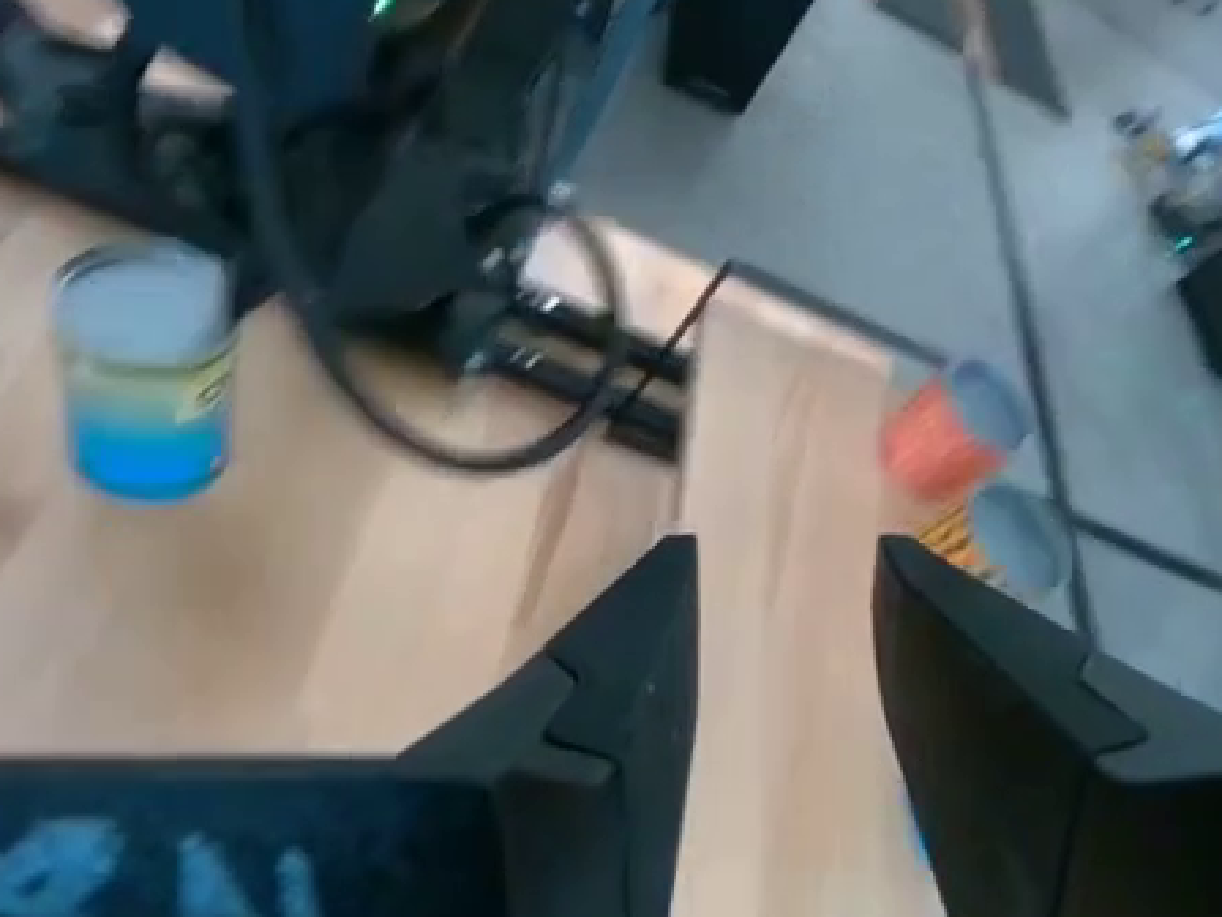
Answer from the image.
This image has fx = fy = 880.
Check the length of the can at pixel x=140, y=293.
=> I make the can at pixel x=140, y=293 about 11.5 centimetres.
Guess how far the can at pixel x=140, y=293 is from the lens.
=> The depth is 34.5 centimetres.
